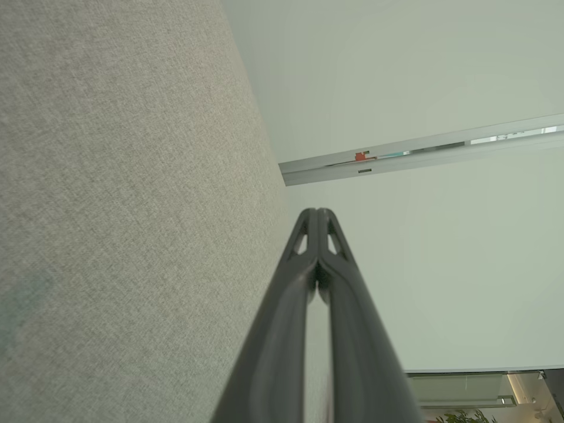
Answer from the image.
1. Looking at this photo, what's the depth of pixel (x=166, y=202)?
21.0 centimeters
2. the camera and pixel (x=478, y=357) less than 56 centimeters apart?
no
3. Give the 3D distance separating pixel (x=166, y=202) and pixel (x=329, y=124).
57.2 centimeters
